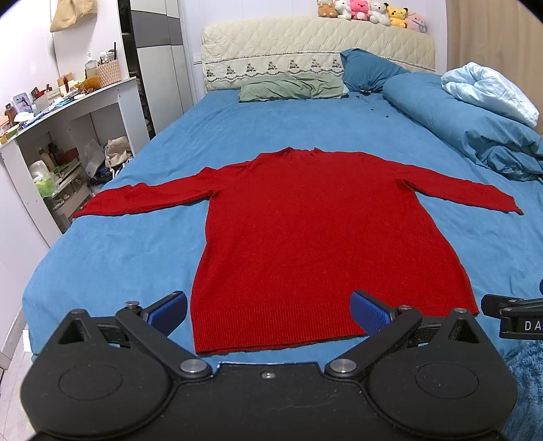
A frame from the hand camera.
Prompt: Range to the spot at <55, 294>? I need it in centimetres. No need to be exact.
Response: 35 cm

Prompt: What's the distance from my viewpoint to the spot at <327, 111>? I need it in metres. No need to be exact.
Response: 1.06 m

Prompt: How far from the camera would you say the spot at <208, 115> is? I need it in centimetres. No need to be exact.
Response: 111 cm

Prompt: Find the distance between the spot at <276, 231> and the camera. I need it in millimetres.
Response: 455 mm

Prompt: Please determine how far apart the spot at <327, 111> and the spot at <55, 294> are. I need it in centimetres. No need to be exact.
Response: 121 cm

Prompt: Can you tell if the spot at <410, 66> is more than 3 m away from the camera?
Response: nope

